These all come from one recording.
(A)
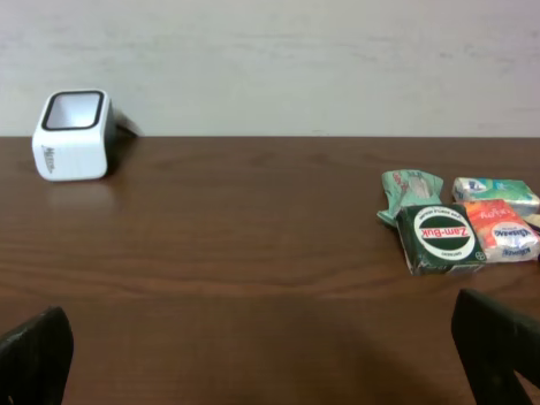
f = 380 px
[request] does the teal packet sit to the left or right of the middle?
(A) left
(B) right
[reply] B
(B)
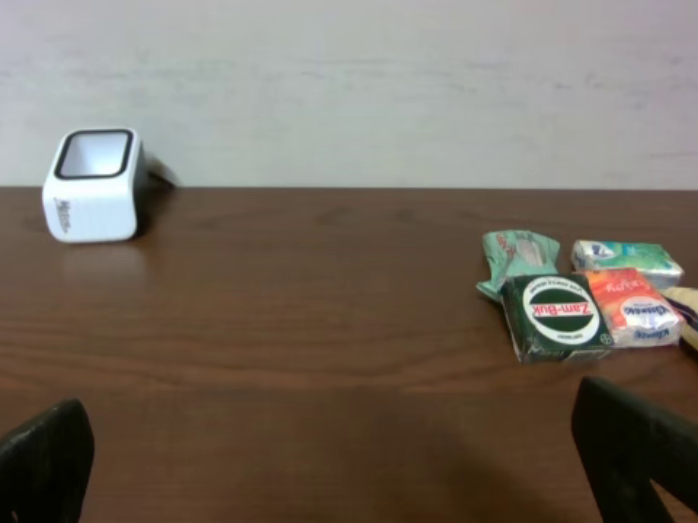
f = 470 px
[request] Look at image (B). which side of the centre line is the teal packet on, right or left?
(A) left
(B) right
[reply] B
